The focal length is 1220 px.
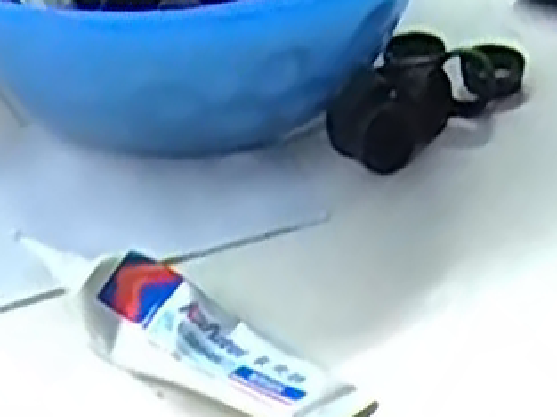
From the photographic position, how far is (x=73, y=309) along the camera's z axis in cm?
43.4

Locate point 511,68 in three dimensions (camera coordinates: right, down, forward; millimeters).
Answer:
(106, -64, 548)

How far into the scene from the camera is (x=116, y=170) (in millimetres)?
508

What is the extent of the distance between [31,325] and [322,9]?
15.4 centimetres

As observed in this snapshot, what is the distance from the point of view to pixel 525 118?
52.2 centimetres

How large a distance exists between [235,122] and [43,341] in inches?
4.44

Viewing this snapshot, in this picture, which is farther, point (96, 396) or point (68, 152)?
point (68, 152)

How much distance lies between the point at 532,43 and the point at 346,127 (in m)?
0.118

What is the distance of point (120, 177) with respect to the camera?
50.5 centimetres

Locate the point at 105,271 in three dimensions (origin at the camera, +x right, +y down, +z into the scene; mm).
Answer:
(-59, 22, 432)

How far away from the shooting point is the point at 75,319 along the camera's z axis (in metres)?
0.432

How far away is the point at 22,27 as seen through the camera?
43.6cm

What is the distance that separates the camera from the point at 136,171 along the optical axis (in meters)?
0.507

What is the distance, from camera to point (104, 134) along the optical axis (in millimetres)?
478

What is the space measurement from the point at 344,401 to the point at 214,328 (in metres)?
0.056

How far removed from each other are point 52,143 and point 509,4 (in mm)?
235

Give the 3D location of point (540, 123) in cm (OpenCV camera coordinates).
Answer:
(11.2, -3.6, 51.6)

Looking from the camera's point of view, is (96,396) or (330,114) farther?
(330,114)

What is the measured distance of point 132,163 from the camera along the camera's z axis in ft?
1.670

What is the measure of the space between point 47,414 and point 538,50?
0.894 ft
